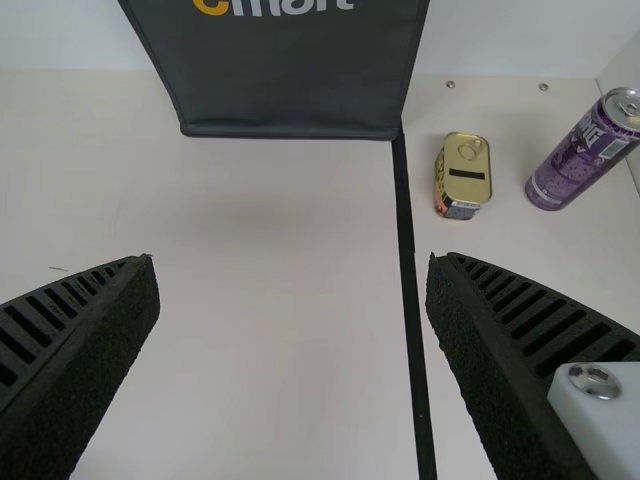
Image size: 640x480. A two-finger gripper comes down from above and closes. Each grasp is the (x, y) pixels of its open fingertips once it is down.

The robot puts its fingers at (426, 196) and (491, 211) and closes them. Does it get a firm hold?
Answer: Yes

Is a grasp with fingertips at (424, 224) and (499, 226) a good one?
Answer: No

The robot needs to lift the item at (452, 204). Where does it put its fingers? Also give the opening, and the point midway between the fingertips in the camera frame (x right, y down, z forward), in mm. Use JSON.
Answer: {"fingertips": [[423, 171], [493, 191]], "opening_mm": 90, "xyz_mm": [173, -74, 492]}

